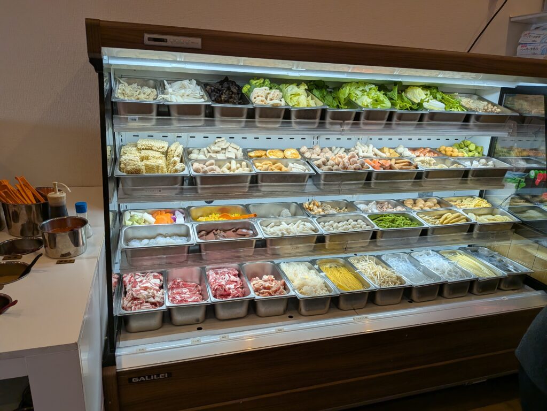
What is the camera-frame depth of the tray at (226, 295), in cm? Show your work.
Edges: (225, 264), (237, 319)
Actual size parallel to the image plane: about 24.4 cm
Size in the image = sqrt((237 - 225)^2 + (319 - 264)^2) = 56 px
Focal length: about 380 px
Depth = focal length * actual size / size in the image = 380 * 24.4 / 56 = 165.6 cm
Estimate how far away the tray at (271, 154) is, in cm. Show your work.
Edges: (247, 152), (299, 153)
Actual size parallel to the image plane: about 24.8 cm
Size in the image = sqrt((299 - 247)^2 + (153 - 152)^2) = 52 px
Depth = focal length * actual size / size in the image = 380 * 24.8 / 52 = 181.2 cm
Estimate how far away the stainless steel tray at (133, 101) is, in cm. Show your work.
Edges: (113, 96), (158, 96)
Actual size parallel to the image plane: about 17.5 cm
Size in the image = 158 - 113 = 45 px
Depth = focal length * actual size / size in the image = 380 * 17.5 / 45 = 147.8 cm
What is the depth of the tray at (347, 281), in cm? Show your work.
Edges: (335, 258), (360, 308)
Actual size parallel to the image plane: about 26.8 cm
Size in the image = sqrt((360 - 335)^2 + (308 - 258)^2) = 56 px
Depth = focal length * actual size / size in the image = 380 * 26.8 / 56 = 181.9 cm
